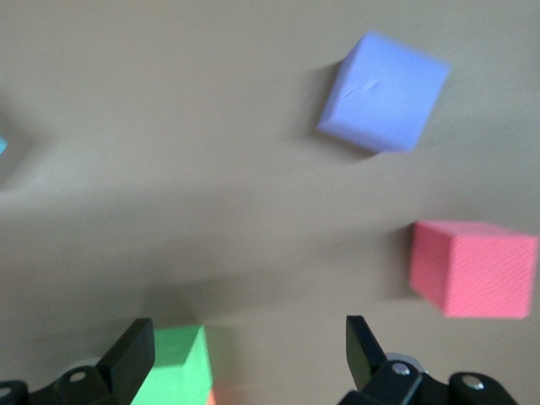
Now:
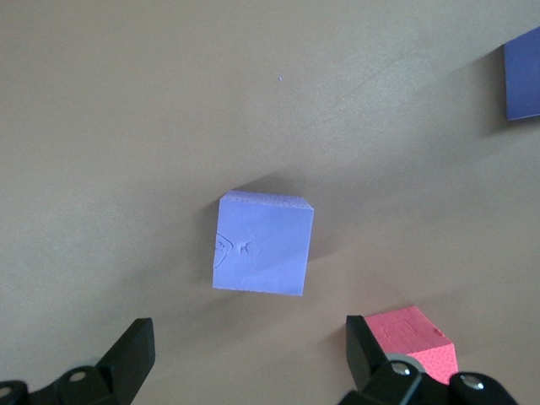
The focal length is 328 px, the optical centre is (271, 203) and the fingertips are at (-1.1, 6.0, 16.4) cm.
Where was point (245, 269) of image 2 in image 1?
[367, 109]
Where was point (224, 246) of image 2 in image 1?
[354, 82]
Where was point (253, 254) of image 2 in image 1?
[378, 97]
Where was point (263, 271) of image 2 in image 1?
[382, 116]
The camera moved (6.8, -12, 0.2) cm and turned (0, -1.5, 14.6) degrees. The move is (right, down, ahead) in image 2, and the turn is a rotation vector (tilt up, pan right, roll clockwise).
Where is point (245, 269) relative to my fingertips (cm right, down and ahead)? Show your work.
Match in image 1: (367, 109)
Lens distortion: small
Corrected for the turn = (367, 109) rotated by (0, 1.5, -14.6) degrees = (349, 86)
Parallax in y = 86 - 269 = -183 px
Pixels from centre = 86 - 203 = -117 px
Depth = (focal length * move down - pixels from centre * move ahead) / parallax = (328 * (-12) - (-117) * 0.2) / (-183) = (-3936 - (-23.4)) / (-183) = -3912.6 / (-183) = 21.4 cm
Right of the camera = (x - centre x) * depth / focal length = (245 - 271) * 21.4 / 328 = -1.7 cm
Down from the camera = (y - centre y) * depth / focal length = (269 - 203) * 21.4 / 328 = 4.3 cm
From the fingertips = (right, down, depth) - fingertips = (-1.7, 4.3, 21.4) - (-1.1, 6.0, 16.4) = (-0.6, -1.7, 5.0) cm
Between the fingers? no
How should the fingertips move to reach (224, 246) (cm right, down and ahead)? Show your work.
Match in image 1: (354, 82)
Lens distortion: small
Corrected for the turn = (354, 82) rotated by (0, 1.5, -14.6) degrees = (330, 63)
Parallax in y = 63 - 246 = -183 px
Pixels from centre = 63 - 203 = -140 px
Depth = (focal length * move down - pixels from centre * move ahead) / parallax = (328 * (-12) - (-140) * 0.2) / (-183) = (-3936 - (-28)) / (-183) = -3908 / (-183) = 21.4 cm
Right of the camera = (x - centre x) * depth / focal length = (224 - 271) * 21.4 / 328 = -3.1 cm
Down from the camera = (y - centre y) * depth / focal length = (246 - 203) * 21.4 / 328 = 2.8 cm
From the fingertips = (right, down, depth) - fingertips = (-3.1, 2.8, 21.4) - (-1.1, 6.0, 16.4) = (-2.0, -3.2, 5.0) cm
Between the fingers? no
